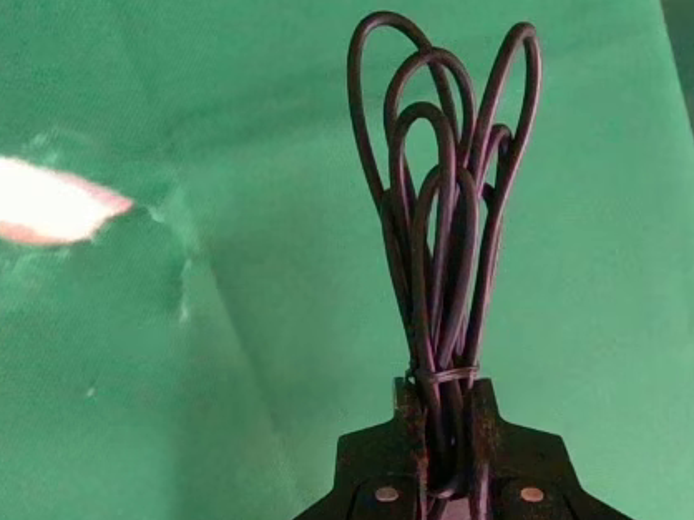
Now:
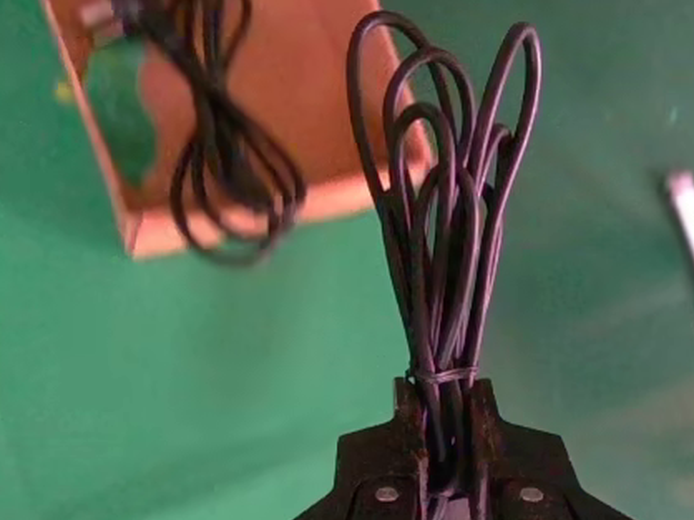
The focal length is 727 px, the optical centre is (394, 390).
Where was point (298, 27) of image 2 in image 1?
out of view
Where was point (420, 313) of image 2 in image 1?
on the gripper
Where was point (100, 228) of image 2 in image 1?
out of view
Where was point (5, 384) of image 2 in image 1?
out of view
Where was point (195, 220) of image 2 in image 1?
out of view
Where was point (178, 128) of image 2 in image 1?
out of view
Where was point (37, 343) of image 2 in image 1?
out of view
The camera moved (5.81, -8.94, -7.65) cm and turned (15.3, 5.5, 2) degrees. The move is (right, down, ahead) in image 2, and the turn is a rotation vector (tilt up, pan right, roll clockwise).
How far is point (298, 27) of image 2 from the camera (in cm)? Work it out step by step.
Same point in image 1: out of view, so can't triangulate
Depth by eye ≈ 48.2 cm
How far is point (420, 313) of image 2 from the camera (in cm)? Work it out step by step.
Same point in image 1: it moves with the camera, so can't triangulate
Depth by eye ≈ 14.3 cm
